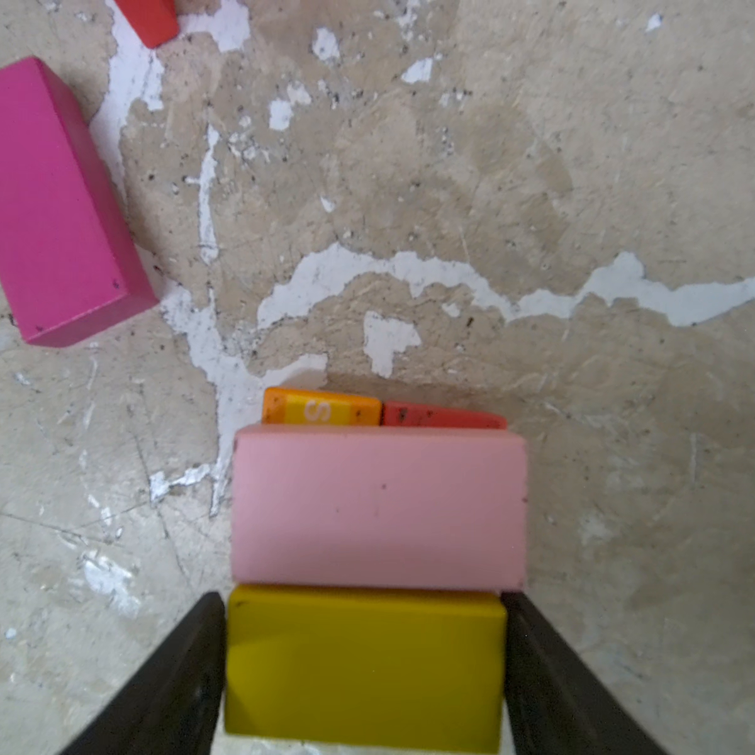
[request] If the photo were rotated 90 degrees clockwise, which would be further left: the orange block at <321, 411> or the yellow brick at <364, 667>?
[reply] the yellow brick
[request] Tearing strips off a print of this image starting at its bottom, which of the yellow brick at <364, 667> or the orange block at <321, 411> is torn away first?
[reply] the yellow brick
